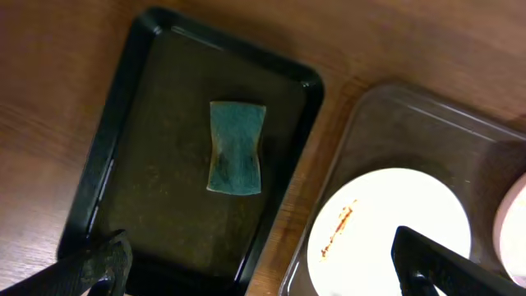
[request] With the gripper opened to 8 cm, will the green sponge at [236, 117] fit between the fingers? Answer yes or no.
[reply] yes
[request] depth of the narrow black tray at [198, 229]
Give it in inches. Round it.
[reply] 12 in
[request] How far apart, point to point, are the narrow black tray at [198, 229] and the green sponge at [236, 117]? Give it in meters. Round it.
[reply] 0.13 m
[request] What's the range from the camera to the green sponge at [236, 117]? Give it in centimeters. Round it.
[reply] 26 cm
